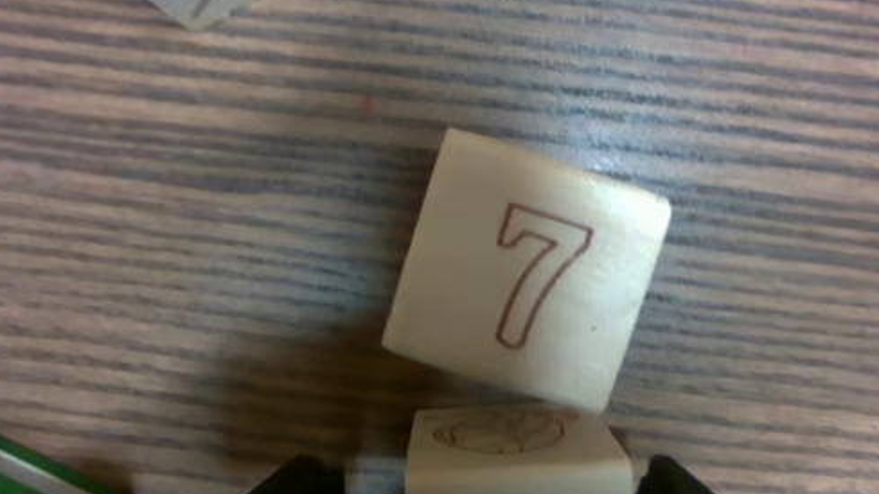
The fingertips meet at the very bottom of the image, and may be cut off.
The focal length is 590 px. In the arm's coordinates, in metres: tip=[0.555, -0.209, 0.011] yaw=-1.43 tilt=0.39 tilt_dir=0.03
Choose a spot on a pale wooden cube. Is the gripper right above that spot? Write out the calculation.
Pale wooden cube: pixel (522, 485)
Where the gripper would land: (463, 489)
Offset right in the picture ≈ 0.007 m
Offset up in the picture ≈ 0.008 m
Picture right, in the arm's axes = (cos(yaw), sin(yaw)) = (cos(-1.43), sin(-1.43)) = (0.140, -0.990)
Picture up, in the arm's axes = (-sin(yaw), cos(yaw)) = (0.990, 0.140)
Move = offset right * picture right + offset up * picture up = 0.007 * (0.140, -0.990) + 0.008 * (0.990, 0.140) = (0.009, -0.006) m
Target = tip + move = (0.555, -0.209) + (0.009, -0.006) = (0.564, -0.215) m
Distance to move = sqrt(0.009^2 + (-0.006)^2) = 0.011 m
Lined up (within 0.02 m)? 0.011 < 0.02, so yes
